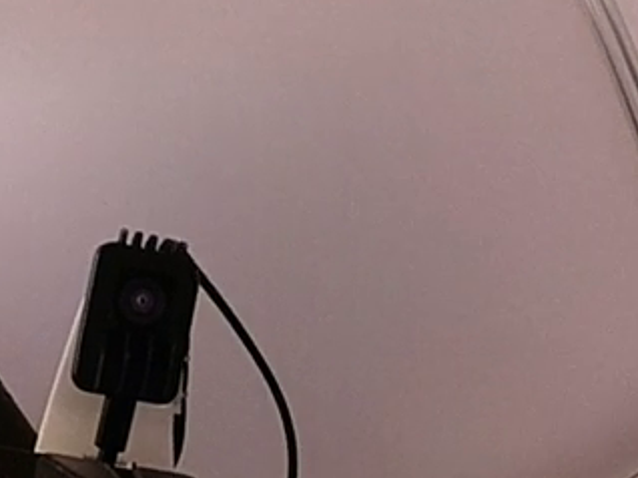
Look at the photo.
At what distance from the camera does pixel <5, 3> appear? Reply in plain English.
Along the camera's viewing axis, pixel <5, 3> is 24.9 inches out.
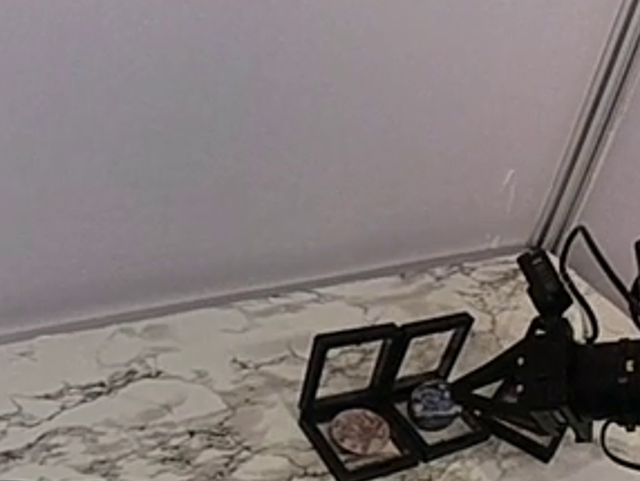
At what distance from the camera does pixel <511, 215> appear? Reply in plain English.
Along the camera's viewing axis, pixel <511, 215> is 35.0 inches out.
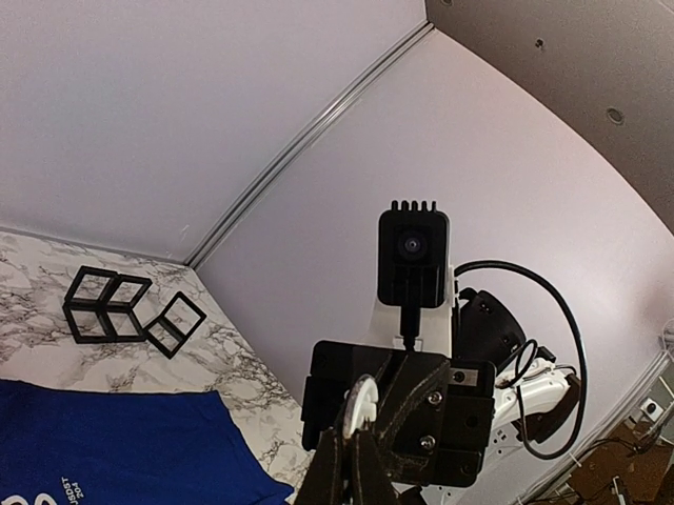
At what distance from the camera does pixel <527, 408> appear? Reply in plain English.
Along the camera's viewing axis, pixel <527, 408> is 13.2 inches out.
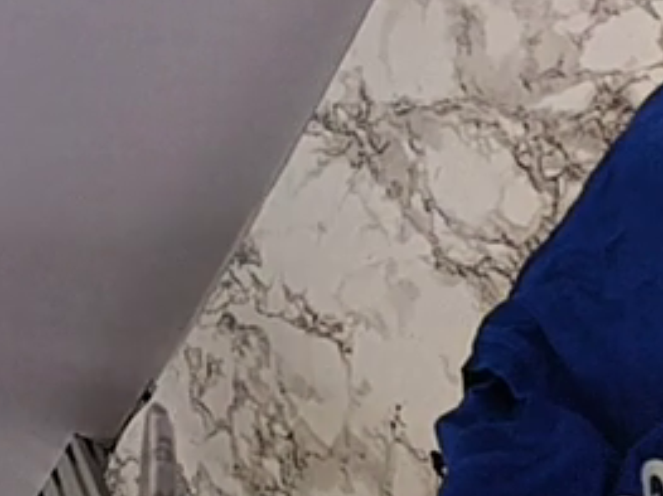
At what distance from the camera does pixel <197, 378> appear? Reply in plain English.
Along the camera's viewing axis, pixel <197, 378> is 25.9 inches out.
